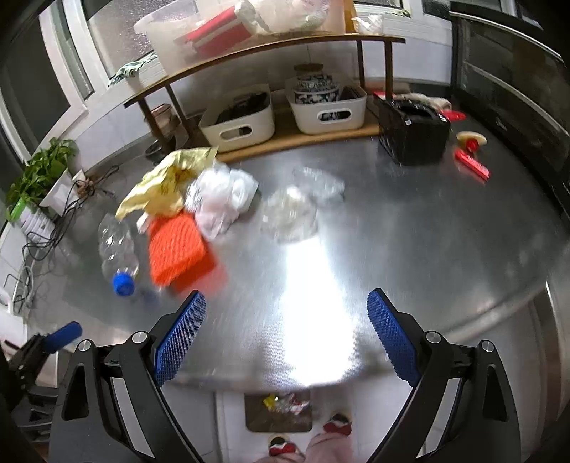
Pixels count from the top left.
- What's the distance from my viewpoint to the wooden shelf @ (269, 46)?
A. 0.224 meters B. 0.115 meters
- A.
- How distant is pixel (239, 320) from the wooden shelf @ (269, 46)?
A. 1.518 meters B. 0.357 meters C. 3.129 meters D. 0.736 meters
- B.
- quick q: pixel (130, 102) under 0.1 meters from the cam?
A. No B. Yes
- A.
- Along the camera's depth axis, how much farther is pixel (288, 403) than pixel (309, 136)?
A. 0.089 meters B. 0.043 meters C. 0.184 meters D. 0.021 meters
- C.
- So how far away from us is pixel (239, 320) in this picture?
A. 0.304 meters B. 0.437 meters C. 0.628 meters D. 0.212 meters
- D.
